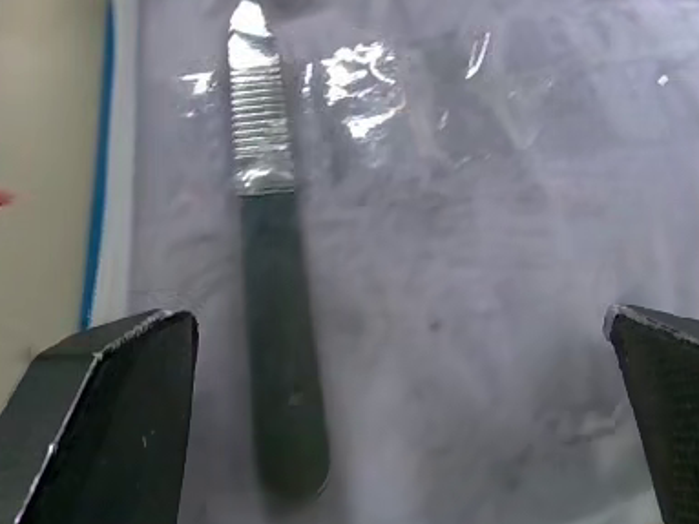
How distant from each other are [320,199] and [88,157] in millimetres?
49

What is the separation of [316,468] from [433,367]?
23 millimetres

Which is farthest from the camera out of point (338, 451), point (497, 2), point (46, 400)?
point (497, 2)

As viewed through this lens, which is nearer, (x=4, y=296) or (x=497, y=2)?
(x=4, y=296)

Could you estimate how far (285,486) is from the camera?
10.2 centimetres

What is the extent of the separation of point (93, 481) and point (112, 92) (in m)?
0.102

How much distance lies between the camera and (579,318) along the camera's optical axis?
112 millimetres

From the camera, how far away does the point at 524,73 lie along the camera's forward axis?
0.451ft

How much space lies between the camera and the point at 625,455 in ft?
0.330

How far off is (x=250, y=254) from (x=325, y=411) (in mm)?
30

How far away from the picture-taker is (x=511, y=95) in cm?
13.5

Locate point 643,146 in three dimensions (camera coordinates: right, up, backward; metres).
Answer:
(0.051, 0.020, -0.127)

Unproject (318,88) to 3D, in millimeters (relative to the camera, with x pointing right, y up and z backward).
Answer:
(-6, 33, -138)

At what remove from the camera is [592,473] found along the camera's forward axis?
0.099m

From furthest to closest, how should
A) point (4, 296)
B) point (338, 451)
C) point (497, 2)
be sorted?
point (497, 2) > point (4, 296) > point (338, 451)

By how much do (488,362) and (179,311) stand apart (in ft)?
0.155

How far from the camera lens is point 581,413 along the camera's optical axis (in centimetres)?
10.4

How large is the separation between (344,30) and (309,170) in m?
0.036

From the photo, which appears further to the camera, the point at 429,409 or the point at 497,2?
the point at 497,2

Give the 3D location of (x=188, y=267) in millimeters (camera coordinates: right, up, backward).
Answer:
(-27, -1, -120)

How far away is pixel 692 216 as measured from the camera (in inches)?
4.71

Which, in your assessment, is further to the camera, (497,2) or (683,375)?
(497,2)

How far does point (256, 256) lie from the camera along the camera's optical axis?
0.120 metres
